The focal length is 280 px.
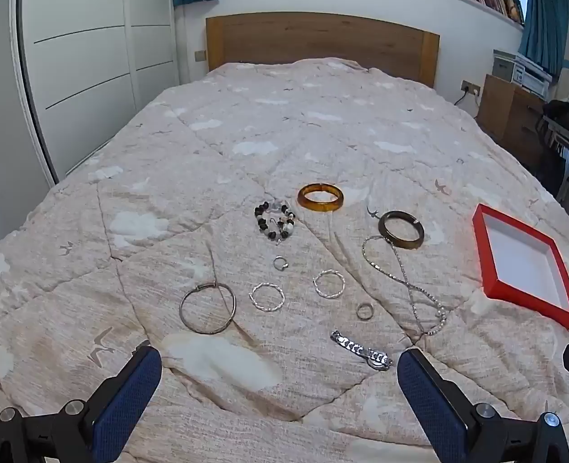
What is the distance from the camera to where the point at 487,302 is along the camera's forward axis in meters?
0.292

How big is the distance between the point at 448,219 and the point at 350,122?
512 millimetres

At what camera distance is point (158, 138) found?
0.708m

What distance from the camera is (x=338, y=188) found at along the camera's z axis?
0.473 m

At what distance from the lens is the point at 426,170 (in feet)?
1.939

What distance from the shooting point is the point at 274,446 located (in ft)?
0.565

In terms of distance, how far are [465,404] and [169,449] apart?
207 millimetres

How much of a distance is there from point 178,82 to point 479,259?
216.1 cm

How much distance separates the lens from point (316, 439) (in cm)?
19.0

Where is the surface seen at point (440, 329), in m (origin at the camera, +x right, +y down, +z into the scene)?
(0.185, 0.109, 0.275)

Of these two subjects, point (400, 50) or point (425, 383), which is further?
point (400, 50)

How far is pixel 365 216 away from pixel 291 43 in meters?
1.676

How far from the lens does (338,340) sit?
27.8cm

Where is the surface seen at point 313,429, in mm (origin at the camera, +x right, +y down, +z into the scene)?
(26, 171, 199)

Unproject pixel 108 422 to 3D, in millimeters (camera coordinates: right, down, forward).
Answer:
(-51, 52, 53)

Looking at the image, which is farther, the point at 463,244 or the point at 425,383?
the point at 463,244

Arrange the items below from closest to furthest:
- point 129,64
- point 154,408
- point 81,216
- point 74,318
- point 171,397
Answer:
point 154,408, point 171,397, point 74,318, point 81,216, point 129,64

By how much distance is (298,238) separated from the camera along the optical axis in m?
0.388

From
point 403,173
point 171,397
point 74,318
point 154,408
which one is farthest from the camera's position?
point 403,173

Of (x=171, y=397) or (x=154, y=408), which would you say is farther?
(x=171, y=397)

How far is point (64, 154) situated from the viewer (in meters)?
0.844

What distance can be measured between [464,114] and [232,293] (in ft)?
4.716

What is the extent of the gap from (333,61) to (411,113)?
0.664 meters
